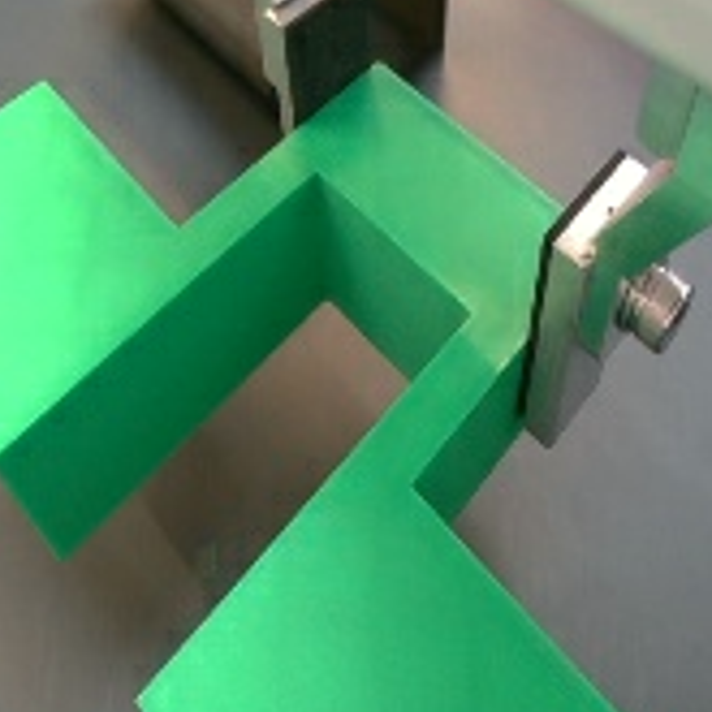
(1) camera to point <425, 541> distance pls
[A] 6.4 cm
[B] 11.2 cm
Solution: [B]
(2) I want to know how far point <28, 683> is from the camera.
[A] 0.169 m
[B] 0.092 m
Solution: [A]
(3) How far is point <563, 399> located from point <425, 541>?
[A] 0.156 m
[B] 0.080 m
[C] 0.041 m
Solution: [C]
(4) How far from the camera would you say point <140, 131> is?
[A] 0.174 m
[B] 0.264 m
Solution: [B]
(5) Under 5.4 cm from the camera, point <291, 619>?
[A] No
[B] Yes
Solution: [A]
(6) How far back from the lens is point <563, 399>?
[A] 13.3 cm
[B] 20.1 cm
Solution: [A]
